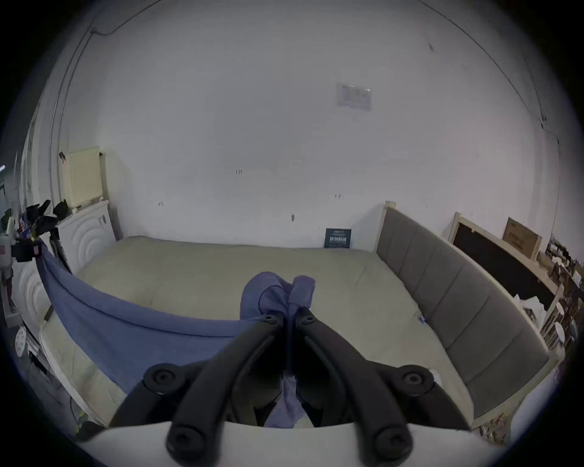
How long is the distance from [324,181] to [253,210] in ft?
1.542

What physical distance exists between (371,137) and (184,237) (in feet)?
4.687

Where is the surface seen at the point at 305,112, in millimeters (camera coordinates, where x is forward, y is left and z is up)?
(822, -78, 689)

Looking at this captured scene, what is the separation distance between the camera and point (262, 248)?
3.526 ft

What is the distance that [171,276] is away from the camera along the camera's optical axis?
72.0cm

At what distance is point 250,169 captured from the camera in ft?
3.130

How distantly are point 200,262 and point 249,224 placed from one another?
389mm

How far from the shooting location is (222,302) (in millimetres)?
622

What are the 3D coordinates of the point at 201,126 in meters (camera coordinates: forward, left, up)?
(0.837, 0.558, 0.659)

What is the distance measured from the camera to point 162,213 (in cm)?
104.5

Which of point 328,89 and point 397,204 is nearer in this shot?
point 328,89

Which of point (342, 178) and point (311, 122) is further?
point (342, 178)

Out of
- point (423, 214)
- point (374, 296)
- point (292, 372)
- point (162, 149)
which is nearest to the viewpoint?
point (292, 372)

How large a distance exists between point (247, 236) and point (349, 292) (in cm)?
72.1

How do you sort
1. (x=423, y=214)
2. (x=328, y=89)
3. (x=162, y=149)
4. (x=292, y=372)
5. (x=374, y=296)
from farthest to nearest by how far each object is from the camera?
(x=423, y=214)
(x=162, y=149)
(x=328, y=89)
(x=374, y=296)
(x=292, y=372)

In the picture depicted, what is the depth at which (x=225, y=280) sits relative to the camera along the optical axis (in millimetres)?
750

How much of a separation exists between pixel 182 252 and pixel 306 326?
1.107 metres

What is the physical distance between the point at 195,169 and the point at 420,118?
60.44 inches

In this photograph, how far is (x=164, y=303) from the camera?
550mm

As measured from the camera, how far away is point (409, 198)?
1.012 meters

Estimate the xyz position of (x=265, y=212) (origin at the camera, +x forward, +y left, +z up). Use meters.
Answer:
(1.055, 0.163, 0.136)

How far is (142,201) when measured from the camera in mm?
1006

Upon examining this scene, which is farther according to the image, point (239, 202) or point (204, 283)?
point (239, 202)
